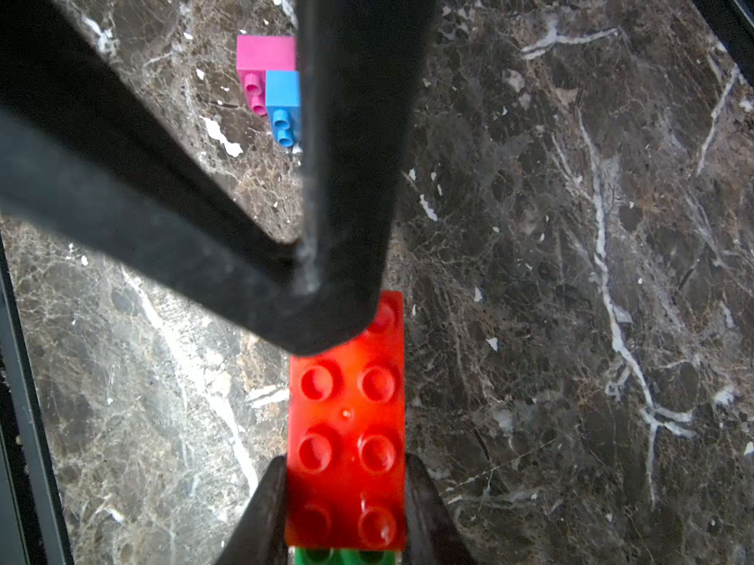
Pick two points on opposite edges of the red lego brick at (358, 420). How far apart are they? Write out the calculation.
Actual span: about 2.8 cm
Opposite edges: (288, 420), (404, 420)
Apparent span = 404 - 288 = 116 px
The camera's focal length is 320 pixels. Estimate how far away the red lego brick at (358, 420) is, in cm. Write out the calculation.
Depth = focal length * actual span / apparent span = 320 * 2.8 / 116 = 7.7 cm
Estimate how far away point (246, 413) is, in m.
0.177
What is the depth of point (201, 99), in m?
0.198
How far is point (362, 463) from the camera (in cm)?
7.4
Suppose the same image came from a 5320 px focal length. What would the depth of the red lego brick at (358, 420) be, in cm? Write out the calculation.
Depth = focal length * actual span / apparent span = 5320 * 2.8 / 116 = 128.4 cm
